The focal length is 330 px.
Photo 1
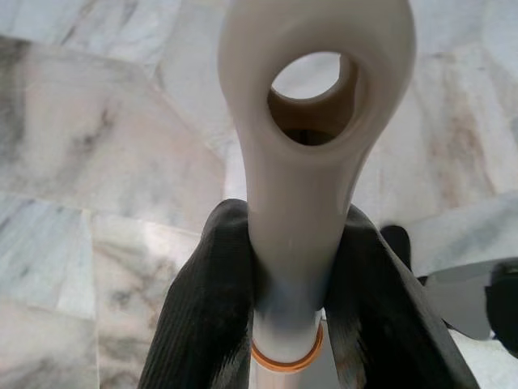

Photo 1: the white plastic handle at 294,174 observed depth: 58 millimeters
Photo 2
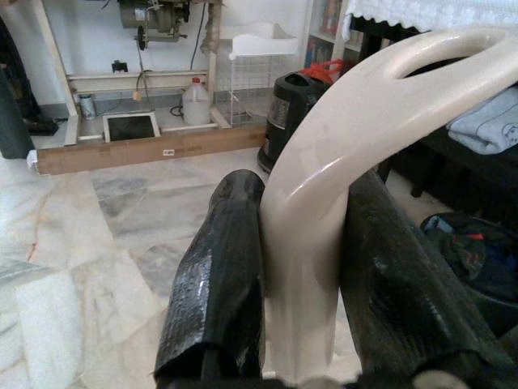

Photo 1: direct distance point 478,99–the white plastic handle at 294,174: 783 millimeters
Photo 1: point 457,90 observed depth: 676 millimeters
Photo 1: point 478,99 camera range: 675 millimeters
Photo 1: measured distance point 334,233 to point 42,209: 773 millimeters
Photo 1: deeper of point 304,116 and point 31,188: point 31,188
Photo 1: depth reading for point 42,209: 677 millimeters
